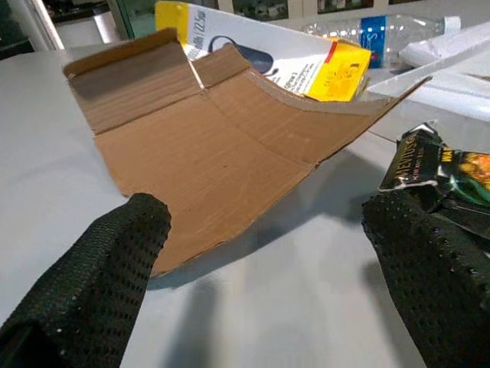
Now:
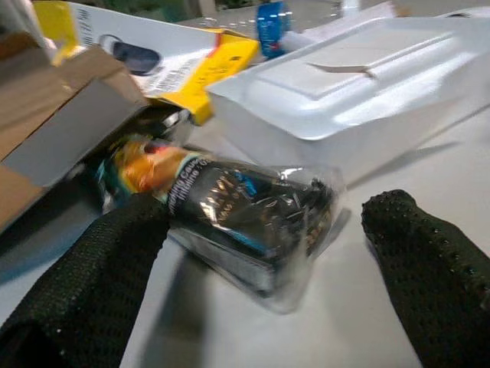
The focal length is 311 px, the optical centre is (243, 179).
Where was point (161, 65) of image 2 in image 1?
[275, 67]
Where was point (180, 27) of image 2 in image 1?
[299, 34]
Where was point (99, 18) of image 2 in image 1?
[216, 20]
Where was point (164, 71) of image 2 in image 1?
[282, 73]
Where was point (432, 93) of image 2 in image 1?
out of view
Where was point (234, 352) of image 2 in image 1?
out of view
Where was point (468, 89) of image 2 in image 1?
out of view
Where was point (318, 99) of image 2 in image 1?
out of view
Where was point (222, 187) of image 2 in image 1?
out of view
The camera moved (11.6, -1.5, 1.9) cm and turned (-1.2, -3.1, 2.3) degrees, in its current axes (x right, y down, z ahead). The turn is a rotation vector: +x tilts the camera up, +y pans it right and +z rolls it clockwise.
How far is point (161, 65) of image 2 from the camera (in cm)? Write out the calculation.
Same point in image 1: (275, 67)
Lens distortion: small
With the camera's turn undone = (275, 67) rotated by (1.2, 3.1, -2.3) degrees = (288, 57)
Shift in x = 288 − 161 = 127 px
Pixels from centre = 288 − 243 = 45 px
Depth = (focal length × move right − pixels from centre × move ahead) / shift = (311 × 11.6 − 45 × 1.9) / 127 = (3607.6 − 85.5) / 127 = 3522.1 / 127 = 27.7 cm
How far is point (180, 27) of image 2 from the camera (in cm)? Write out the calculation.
Same point in image 1: (299, 34)
Lens distortion: small
With the camera's turn undone = (299, 34) rotated by (1.2, 3.1, -2.3) degrees = (311, 22)
Shift in x = 311 − 180 = 131 px
Pixels from centre = 311 − 243 = 68 px
Depth = (focal length × move right − pixels from centre × move ahead) / shift = (311 × 11.6 − 68 × 1.9) / 131 = (3607.6 − 129.2) / 131 = 3478.4 / 131 = 26.6 cm
